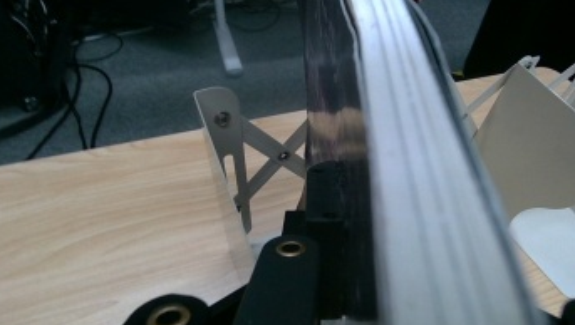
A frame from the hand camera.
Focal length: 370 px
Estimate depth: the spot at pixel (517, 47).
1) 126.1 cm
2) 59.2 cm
1)
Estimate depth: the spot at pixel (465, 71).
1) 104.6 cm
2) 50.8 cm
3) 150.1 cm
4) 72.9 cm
3)
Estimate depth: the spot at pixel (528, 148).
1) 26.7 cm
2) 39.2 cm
1)
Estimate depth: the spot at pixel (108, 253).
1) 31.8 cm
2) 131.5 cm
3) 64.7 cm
1)
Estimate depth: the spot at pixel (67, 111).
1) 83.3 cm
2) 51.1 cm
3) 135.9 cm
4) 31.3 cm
3)
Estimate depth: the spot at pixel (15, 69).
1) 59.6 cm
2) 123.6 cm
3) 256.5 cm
2)
